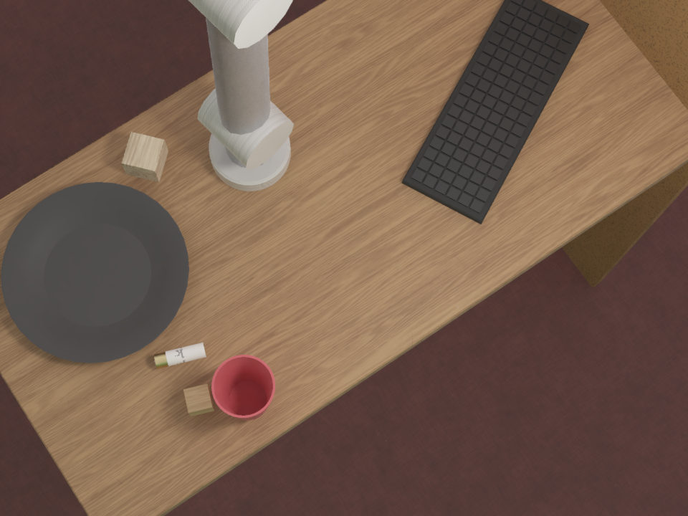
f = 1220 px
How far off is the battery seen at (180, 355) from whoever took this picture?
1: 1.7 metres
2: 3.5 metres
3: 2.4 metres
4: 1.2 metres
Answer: 1
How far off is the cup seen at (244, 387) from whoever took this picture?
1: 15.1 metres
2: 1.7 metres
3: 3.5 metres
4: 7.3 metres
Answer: 2
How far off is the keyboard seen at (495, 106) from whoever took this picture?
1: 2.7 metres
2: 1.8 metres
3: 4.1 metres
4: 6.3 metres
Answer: 2
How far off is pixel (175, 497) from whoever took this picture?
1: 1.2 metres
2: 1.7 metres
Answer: 2
